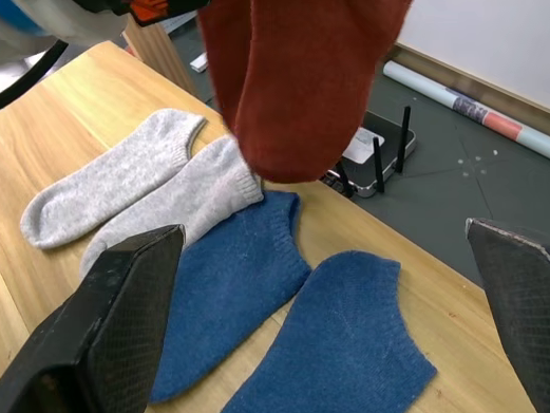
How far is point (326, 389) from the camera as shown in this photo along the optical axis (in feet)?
0.776

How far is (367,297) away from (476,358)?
68 millimetres

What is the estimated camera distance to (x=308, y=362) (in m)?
0.244

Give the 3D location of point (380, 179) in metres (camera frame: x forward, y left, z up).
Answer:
(0.949, -0.245, 0.063)

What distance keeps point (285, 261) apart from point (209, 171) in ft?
0.365

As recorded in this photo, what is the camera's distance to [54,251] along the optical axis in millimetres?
358

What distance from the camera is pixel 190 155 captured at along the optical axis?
37.1 cm

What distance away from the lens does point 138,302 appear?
7.5 centimetres

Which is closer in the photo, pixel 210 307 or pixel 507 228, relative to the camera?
pixel 507 228

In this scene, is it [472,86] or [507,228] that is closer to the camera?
[507,228]

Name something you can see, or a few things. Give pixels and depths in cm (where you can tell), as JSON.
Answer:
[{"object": "rust red socks", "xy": [296, 66]}, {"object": "grey socks", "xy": [137, 189], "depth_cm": 36.3}]

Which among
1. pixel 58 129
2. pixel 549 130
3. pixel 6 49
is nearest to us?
pixel 6 49

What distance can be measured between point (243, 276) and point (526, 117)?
3.222ft

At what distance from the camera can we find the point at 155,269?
0.085 metres

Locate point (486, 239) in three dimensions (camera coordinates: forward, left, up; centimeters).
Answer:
(9.1, -4.7, -0.7)

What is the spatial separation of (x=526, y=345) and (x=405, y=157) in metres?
1.006

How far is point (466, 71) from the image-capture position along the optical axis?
1065mm

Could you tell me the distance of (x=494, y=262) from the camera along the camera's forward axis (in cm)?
8.8
